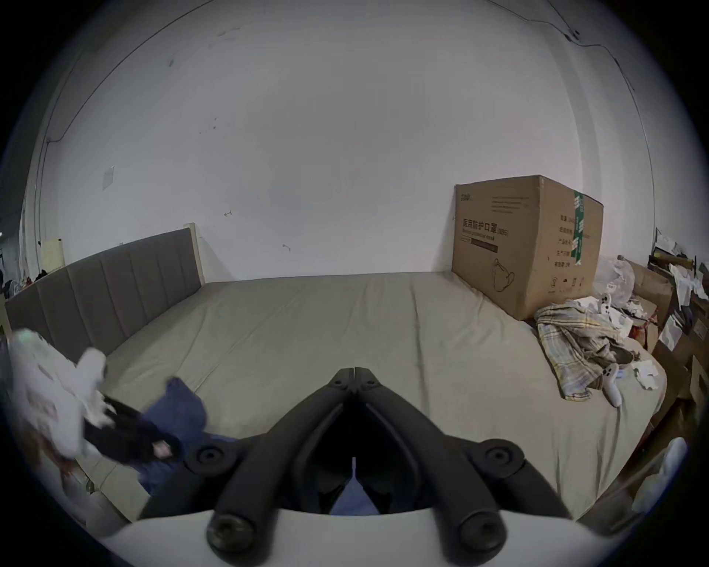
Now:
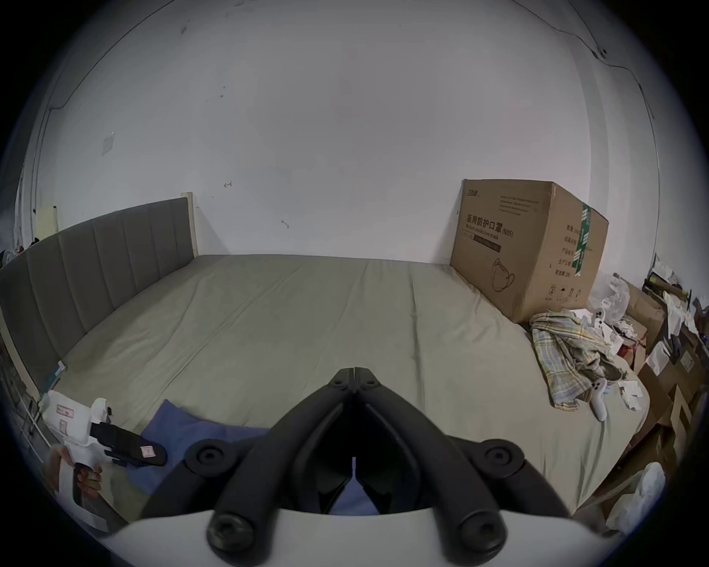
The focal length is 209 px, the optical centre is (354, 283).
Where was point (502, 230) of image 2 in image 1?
[497, 230]
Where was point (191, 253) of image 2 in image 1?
[198, 281]
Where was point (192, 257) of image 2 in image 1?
[199, 285]
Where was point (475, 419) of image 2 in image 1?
[482, 419]
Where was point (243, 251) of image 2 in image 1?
[249, 276]
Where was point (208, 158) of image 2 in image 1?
[207, 189]
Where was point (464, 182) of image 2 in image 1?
[456, 187]
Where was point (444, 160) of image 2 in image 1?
[433, 168]
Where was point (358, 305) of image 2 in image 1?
[361, 319]
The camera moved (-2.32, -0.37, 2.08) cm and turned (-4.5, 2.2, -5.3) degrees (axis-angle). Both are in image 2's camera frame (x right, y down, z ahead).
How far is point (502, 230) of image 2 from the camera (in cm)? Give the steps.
Match in image 1: (497, 230)
Lens distortion: too large to triangulate
Depth ~ 67.4 cm
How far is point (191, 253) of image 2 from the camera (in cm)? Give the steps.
Match in image 1: (198, 281)
Lens distortion: too large to triangulate
Depth ~ 94.9 cm
